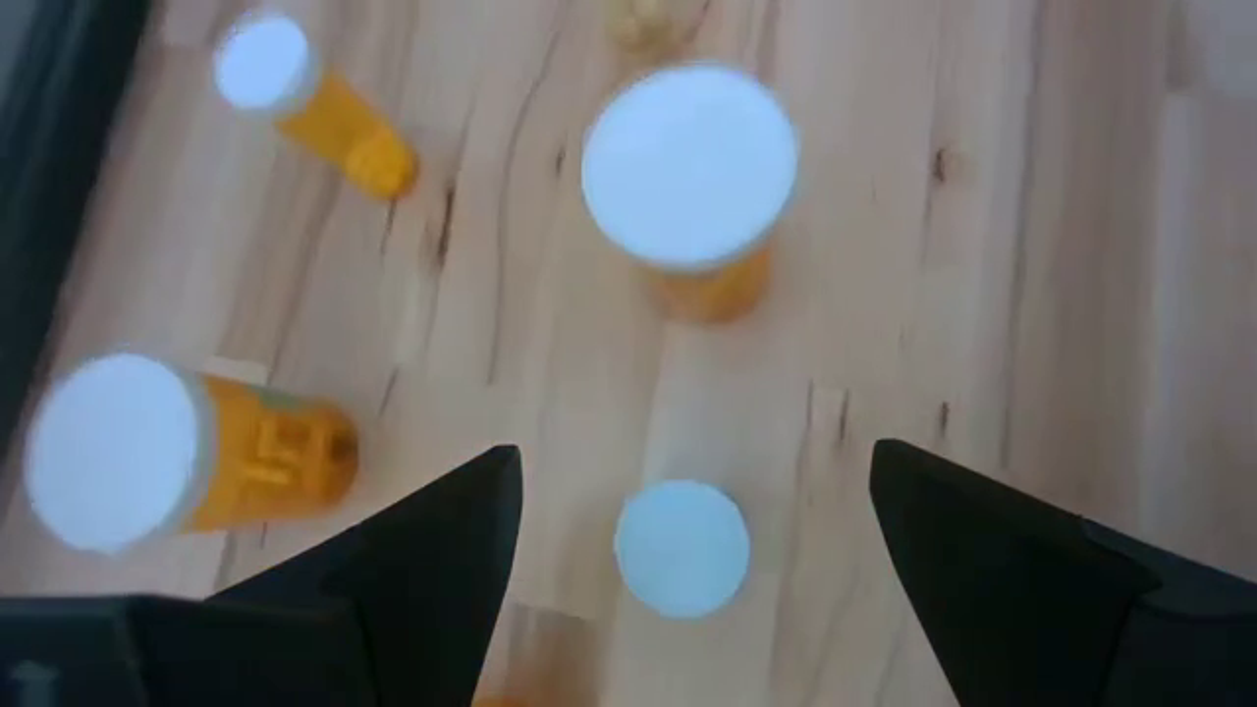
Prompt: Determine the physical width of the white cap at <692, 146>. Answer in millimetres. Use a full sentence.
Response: Width-wise, the white cap at <692, 146> comes in at 43 millimetres.

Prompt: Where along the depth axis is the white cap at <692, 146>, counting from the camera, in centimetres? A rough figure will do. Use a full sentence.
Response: Measured from the camera, the white cap at <692, 146> is 13 centimetres away.

